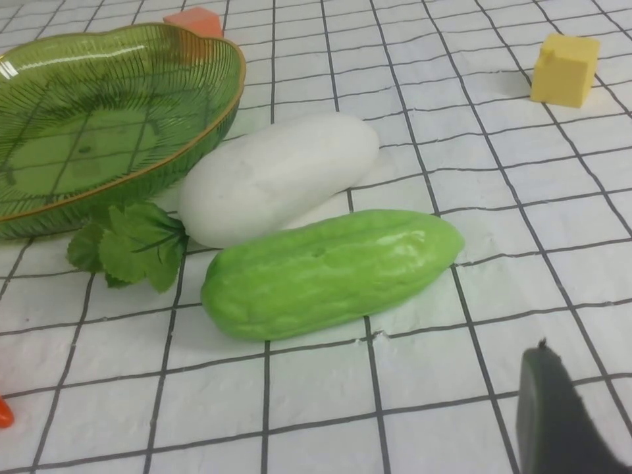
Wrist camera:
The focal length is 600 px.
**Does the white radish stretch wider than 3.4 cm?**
yep

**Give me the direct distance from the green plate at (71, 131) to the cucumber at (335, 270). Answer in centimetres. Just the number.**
29.6

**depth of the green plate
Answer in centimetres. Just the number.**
44.8

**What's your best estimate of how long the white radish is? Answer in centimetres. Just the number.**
12.6

